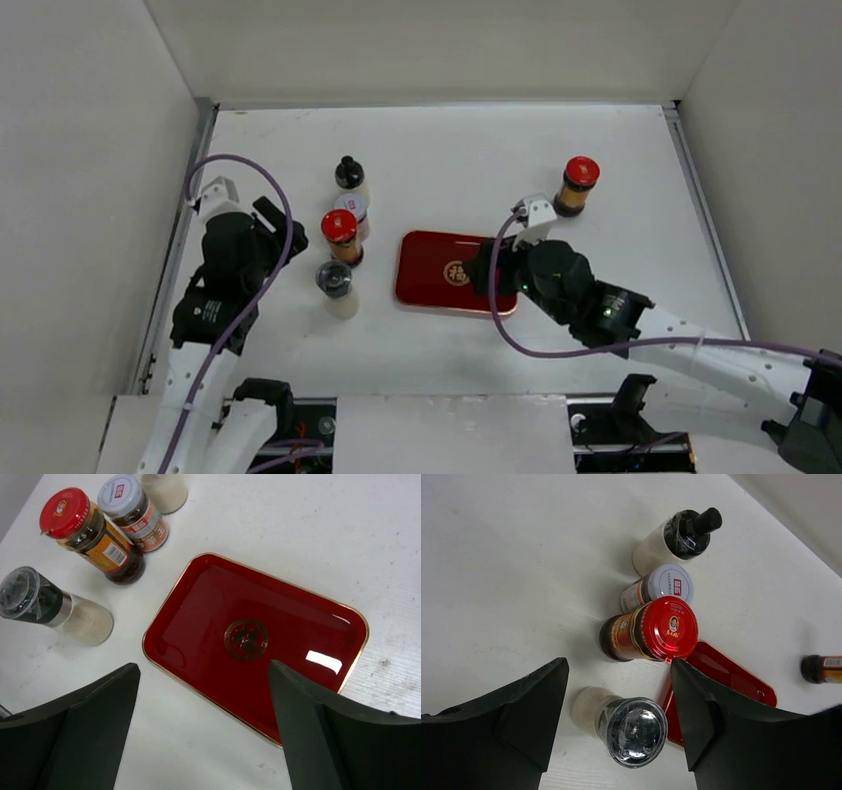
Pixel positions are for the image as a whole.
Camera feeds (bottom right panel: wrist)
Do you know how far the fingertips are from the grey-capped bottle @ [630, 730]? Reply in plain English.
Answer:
The distance separating the grey-capped bottle @ [630, 730] from the fingertips is 101 millimeters.
